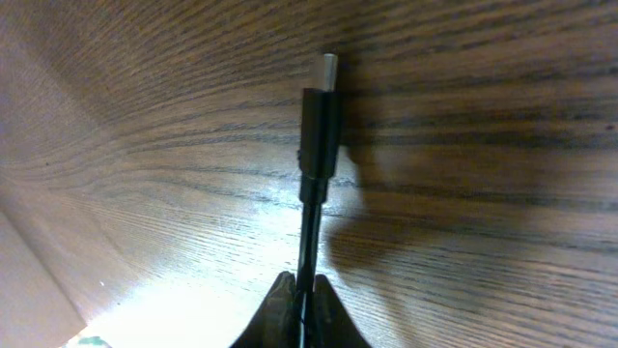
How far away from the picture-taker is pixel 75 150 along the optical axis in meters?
0.198

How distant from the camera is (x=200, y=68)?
95 mm

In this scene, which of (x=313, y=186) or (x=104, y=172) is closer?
(x=313, y=186)

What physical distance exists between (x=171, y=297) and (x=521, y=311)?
21.6 centimetres

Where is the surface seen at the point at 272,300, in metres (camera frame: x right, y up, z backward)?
(-0.008, -0.030, -0.073)

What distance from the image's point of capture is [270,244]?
115 mm

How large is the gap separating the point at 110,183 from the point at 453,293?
0.191 meters

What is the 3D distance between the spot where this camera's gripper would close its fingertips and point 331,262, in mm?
11

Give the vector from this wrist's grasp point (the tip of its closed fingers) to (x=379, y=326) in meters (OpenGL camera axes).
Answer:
(0.024, -0.015, -0.006)

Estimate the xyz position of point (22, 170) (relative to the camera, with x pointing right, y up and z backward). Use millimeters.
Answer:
(-303, 3, -332)

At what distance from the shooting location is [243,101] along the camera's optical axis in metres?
0.090

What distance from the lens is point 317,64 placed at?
0.067 m

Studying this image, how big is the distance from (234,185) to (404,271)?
6.3 cm

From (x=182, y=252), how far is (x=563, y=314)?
162 millimetres

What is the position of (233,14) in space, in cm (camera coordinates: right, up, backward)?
(-1.8, 4.0, -7.8)

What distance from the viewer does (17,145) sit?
0.291 m

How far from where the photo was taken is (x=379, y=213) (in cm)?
7.9

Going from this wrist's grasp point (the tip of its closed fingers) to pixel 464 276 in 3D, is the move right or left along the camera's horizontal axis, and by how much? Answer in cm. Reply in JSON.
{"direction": "right", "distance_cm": 3.8}

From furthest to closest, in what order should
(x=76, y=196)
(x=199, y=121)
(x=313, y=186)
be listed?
(x=76, y=196), (x=199, y=121), (x=313, y=186)

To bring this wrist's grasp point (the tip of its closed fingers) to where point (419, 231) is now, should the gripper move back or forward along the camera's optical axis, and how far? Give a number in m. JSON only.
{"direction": "back", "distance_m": 0.020}

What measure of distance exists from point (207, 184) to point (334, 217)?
5.8cm

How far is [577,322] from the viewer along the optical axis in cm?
6.3

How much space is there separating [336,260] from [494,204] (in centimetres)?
5.0

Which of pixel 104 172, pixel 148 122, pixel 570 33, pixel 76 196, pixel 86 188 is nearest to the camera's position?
pixel 570 33

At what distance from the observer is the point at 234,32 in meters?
0.080

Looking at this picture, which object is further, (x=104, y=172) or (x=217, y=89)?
(x=104, y=172)

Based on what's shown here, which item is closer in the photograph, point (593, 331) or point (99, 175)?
point (593, 331)
